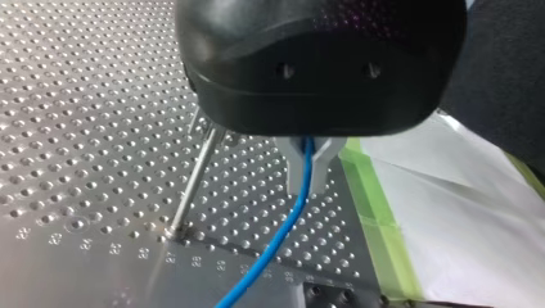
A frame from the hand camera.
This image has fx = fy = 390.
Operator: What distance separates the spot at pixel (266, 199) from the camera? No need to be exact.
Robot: roughly 15 in
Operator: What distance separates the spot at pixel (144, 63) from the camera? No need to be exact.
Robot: roughly 18 in
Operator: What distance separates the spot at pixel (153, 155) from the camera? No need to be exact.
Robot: roughly 14 in
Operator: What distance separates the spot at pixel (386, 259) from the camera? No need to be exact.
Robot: roughly 16 in
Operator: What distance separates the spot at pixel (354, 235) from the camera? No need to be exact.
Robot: roughly 16 in
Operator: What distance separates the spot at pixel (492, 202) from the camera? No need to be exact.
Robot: roughly 23 in
